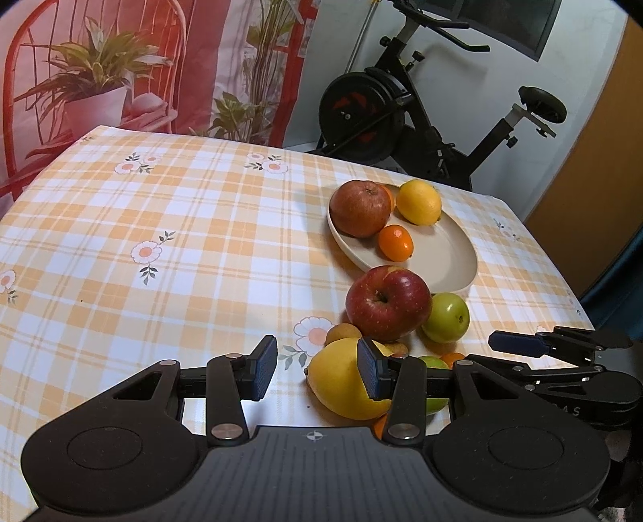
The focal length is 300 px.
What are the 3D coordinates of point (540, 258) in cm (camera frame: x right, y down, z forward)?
(43.3, -2.5, 45.6)

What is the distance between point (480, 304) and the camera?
31.9cm

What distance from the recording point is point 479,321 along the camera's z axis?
300 millimetres

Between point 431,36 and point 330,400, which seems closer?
point 330,400

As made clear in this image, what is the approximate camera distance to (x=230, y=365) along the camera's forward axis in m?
0.098

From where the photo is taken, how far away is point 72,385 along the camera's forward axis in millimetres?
153

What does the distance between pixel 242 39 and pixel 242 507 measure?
87.3 cm

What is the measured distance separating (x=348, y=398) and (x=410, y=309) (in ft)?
0.280

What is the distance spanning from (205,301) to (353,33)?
166.4 centimetres

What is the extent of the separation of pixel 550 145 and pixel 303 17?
3.833ft

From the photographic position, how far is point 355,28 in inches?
47.39

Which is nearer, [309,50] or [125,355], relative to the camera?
[125,355]

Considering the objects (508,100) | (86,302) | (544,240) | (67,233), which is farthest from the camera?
(508,100)

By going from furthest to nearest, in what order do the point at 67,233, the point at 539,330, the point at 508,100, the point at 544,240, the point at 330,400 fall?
the point at 508,100 → the point at 544,240 → the point at 539,330 → the point at 67,233 → the point at 330,400

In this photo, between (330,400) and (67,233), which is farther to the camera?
(67,233)

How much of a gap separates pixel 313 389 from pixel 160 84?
67.3cm

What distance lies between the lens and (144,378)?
0.081 meters

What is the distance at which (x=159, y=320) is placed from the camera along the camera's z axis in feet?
0.699

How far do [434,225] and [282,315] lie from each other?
265 millimetres

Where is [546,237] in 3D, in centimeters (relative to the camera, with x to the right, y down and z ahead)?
(71.4, -10.7, 71.5)

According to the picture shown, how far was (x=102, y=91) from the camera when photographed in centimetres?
38.6

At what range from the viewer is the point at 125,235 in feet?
0.852

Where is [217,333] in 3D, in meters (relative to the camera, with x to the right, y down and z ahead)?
(-0.075, 0.048, 0.221)
